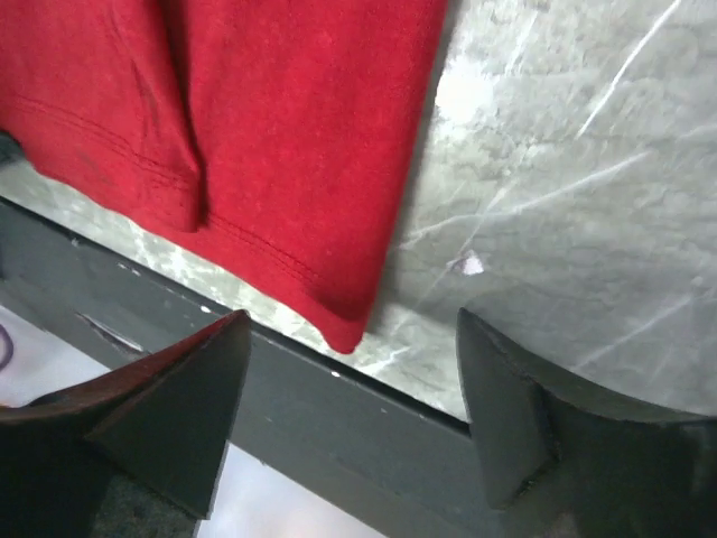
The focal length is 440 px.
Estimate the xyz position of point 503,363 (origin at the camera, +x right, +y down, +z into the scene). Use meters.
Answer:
(0.030, 0.021, 0.096)

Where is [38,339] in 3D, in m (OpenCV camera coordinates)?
(-0.281, 0.062, 0.372)

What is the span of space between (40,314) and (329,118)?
13.36 inches

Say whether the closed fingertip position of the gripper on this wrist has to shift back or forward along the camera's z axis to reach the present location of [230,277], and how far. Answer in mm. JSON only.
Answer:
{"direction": "forward", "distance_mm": 54}

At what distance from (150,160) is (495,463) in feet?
0.525

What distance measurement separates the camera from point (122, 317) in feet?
0.907

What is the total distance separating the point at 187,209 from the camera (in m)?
0.174

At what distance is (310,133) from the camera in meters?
0.137

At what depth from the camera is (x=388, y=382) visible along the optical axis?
0.186m

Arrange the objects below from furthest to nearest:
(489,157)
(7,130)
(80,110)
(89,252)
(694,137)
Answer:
(89,252) → (7,130) → (80,110) → (489,157) → (694,137)

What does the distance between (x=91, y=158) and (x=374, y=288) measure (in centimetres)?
14.5

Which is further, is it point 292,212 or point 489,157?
point 292,212

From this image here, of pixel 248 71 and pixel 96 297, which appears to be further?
pixel 96 297

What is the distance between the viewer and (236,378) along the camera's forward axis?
132 mm

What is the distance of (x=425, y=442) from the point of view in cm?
19.3

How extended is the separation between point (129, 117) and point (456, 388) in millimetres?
165

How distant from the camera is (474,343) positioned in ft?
0.399

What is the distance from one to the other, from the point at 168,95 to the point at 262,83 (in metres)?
0.039

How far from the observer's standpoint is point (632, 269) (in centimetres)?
11.3

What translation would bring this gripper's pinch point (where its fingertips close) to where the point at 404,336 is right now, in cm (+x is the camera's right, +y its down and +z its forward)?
(1.9, 0.8, 1.7)

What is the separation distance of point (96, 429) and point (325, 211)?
9.8 centimetres

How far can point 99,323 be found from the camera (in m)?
0.298

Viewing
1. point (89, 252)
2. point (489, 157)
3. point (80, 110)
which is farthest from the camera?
point (89, 252)

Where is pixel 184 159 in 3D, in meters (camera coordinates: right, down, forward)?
(-0.070, -0.041, 0.167)

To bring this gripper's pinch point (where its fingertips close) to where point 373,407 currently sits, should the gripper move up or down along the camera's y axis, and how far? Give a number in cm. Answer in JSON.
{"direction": "down", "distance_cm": 4.5}

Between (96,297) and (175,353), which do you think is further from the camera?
(96,297)

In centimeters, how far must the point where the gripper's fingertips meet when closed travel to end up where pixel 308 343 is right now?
5.7
